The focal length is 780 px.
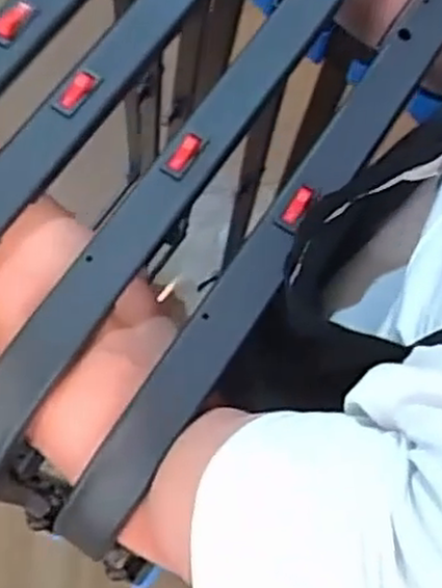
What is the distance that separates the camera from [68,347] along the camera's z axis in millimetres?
388

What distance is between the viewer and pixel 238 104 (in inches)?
16.75

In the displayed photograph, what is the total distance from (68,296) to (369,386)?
0.163 m

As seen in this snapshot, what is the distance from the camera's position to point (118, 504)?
38.5 centimetres

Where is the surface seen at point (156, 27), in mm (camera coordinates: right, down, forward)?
(-36, -150, 427)

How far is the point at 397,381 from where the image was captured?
0.290m

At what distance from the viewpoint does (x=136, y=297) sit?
1.375ft

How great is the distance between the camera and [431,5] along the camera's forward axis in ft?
1.482

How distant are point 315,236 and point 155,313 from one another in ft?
0.320

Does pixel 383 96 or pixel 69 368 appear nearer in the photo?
pixel 69 368

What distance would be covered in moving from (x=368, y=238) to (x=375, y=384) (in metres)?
0.168

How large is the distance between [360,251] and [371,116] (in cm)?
7.9

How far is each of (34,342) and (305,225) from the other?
0.486 feet

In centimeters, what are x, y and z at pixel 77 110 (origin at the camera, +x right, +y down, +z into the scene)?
(-7.7, -9.8, 40.6)

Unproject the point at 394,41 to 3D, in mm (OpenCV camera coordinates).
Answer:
(101, -147, 441)

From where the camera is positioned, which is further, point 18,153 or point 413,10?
point 413,10

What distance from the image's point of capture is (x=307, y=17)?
446mm

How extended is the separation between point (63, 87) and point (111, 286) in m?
0.111

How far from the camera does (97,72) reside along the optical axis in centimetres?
41.1

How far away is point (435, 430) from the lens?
9.83 inches

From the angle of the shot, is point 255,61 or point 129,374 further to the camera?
point 255,61
